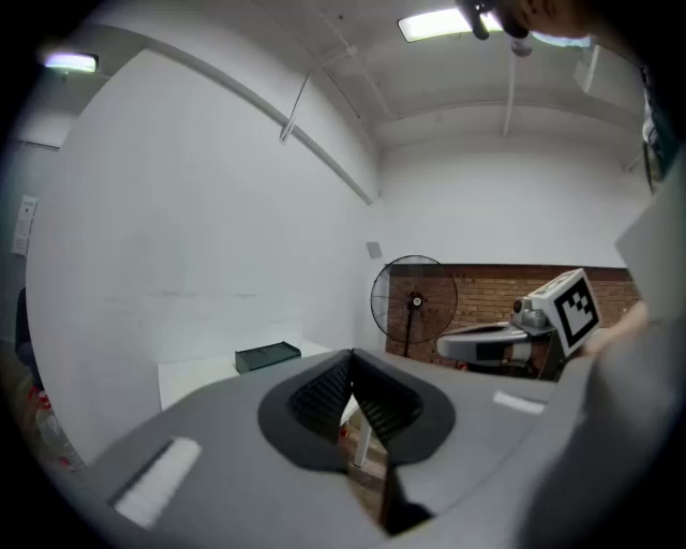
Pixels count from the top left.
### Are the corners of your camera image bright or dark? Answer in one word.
Dark

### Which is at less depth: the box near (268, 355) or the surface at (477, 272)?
The box near (268, 355)

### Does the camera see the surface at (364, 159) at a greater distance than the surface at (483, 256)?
Yes

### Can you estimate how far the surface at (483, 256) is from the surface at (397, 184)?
129 cm

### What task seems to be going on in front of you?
Someone seems to be handling or setting up gripper devices near a white table, but the exact task isn't clear.

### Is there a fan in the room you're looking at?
Yes, near the brick wall.

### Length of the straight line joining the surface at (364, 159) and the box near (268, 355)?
202 cm

